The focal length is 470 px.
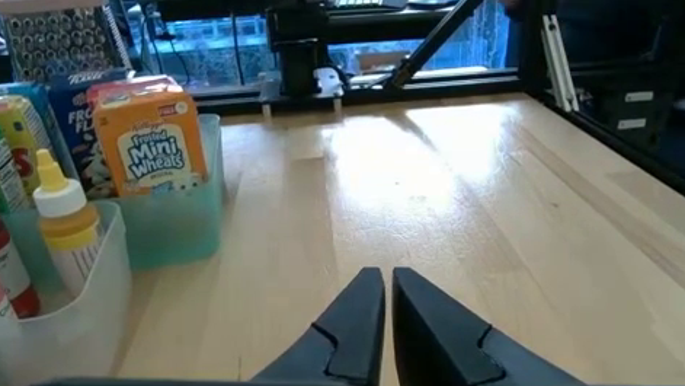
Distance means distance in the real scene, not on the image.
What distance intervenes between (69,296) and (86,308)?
111 mm

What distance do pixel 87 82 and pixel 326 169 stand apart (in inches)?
9.81

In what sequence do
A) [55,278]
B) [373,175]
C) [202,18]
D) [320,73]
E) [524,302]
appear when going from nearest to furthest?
1. [524,302]
2. [55,278]
3. [373,175]
4. [320,73]
5. [202,18]

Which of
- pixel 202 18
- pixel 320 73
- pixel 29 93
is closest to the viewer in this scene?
pixel 29 93

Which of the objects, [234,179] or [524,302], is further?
[234,179]

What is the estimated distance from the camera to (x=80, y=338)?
9.87 inches

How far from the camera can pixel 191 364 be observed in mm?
288

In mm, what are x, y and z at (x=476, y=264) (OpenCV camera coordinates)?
(103, 55, 363)

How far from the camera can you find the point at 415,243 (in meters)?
0.392

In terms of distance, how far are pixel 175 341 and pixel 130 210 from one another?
10.7 cm

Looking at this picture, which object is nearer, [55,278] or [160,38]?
[55,278]

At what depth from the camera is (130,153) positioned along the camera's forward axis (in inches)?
14.58

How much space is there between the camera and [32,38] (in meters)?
0.529

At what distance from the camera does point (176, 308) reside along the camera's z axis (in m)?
0.336

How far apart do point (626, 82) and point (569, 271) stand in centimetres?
55.2

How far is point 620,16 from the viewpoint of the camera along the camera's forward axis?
0.763 metres

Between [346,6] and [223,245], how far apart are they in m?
0.919

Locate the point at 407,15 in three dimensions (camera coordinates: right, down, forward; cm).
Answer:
(15.6, -42.5, 113.8)

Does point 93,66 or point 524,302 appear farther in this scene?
point 93,66

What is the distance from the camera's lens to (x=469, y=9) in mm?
702

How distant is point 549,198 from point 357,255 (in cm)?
20.1

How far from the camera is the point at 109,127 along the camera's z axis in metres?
0.357

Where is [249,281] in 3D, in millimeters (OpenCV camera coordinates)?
(-71, 68, 358)
